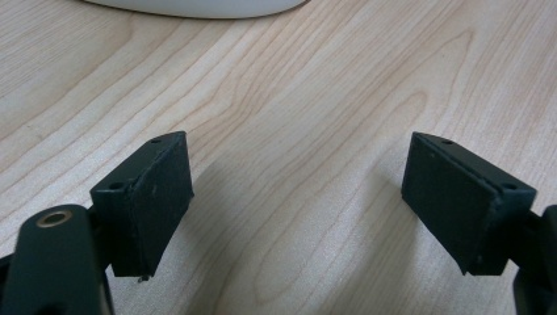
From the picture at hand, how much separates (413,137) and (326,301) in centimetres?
5.7

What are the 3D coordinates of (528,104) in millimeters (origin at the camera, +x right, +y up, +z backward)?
(107, 23, -120)

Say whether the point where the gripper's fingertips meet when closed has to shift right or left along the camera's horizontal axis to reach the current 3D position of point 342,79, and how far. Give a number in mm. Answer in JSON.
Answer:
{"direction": "right", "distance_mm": 23}

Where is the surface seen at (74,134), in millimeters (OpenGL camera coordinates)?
(-81, 9, -112)

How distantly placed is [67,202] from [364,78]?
0.415ft

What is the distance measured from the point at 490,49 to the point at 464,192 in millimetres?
107

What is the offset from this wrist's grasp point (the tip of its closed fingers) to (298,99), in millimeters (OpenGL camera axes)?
(4, 20, -12)

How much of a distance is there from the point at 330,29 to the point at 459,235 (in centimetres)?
10.8

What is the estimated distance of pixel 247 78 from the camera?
0.407 feet

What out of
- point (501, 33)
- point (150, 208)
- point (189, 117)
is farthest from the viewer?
point (501, 33)

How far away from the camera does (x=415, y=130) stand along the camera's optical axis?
115mm

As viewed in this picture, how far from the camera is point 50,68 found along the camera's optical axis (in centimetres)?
12.5

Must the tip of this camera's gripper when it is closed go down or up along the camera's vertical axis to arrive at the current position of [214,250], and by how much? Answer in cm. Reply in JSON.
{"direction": "down", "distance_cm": 3.5}

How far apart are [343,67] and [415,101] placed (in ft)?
0.112

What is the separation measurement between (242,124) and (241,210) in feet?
0.116

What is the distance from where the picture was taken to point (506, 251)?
0.061 meters

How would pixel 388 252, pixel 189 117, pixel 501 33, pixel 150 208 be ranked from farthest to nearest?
pixel 501 33
pixel 189 117
pixel 388 252
pixel 150 208

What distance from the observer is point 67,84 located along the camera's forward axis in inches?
4.79

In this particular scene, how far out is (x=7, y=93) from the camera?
119mm

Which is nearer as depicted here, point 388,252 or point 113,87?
point 388,252

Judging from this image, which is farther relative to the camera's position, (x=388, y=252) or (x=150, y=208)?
(x=388, y=252)

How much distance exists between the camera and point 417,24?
13.9cm

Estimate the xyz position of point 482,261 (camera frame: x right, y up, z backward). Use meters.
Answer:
(0.045, -0.023, -0.062)

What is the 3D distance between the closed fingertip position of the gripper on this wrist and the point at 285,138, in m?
0.006

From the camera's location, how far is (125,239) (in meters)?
0.064

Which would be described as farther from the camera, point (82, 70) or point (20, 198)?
point (82, 70)

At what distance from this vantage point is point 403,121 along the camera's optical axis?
0.381ft
